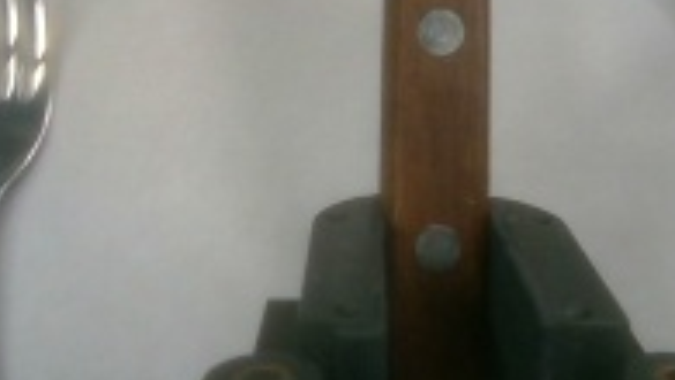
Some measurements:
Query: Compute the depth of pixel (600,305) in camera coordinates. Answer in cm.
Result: About 7.1 centimetres.
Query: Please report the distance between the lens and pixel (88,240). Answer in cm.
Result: About 17.0 centimetres.
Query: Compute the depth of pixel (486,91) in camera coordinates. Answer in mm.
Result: About 86 millimetres.
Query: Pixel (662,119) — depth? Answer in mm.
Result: About 172 millimetres.
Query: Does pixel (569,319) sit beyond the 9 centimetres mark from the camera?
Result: No.
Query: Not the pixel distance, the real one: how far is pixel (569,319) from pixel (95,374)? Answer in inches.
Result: About 4.8 inches.
